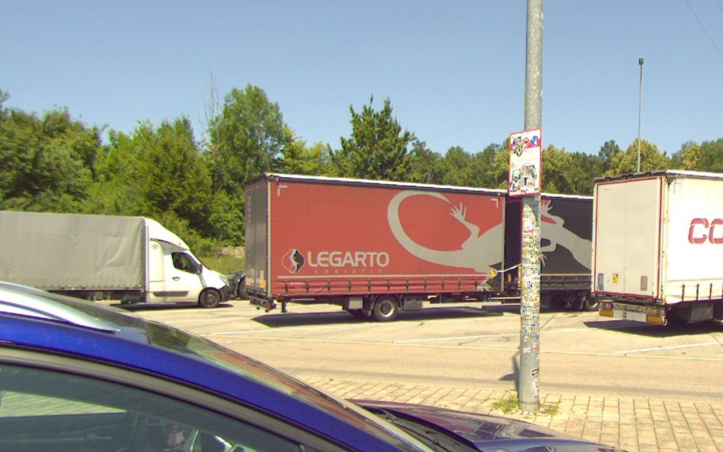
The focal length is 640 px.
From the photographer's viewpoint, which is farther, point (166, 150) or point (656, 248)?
point (166, 150)

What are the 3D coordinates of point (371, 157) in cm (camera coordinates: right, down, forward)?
(81, -443, 4445)

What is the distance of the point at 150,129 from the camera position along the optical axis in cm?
4772

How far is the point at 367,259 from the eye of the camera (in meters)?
18.9

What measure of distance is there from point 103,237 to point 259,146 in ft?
69.4

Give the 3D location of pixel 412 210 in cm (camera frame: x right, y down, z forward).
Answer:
(158, -45, 1956)

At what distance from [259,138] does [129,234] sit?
20161mm

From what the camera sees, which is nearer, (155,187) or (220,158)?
(155,187)

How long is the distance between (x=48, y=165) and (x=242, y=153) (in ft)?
35.8

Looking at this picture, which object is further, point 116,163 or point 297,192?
point 116,163

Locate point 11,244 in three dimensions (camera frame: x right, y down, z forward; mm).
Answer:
(-10948, 645, 22059)

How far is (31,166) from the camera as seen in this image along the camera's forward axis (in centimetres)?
3957

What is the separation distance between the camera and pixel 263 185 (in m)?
17.8

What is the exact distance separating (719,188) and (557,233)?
6.51 m

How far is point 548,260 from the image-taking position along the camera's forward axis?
852 inches

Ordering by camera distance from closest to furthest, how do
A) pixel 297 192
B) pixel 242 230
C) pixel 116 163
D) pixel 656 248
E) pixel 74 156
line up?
1. pixel 656 248
2. pixel 297 192
3. pixel 242 230
4. pixel 74 156
5. pixel 116 163

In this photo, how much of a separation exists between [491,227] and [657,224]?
6382 millimetres

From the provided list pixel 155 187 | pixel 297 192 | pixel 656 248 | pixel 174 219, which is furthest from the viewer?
pixel 155 187

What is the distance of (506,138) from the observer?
660 cm

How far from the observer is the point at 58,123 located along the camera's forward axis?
157 ft

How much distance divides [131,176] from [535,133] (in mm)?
40767

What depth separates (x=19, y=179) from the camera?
39774 millimetres

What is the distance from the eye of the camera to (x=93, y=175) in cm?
4842
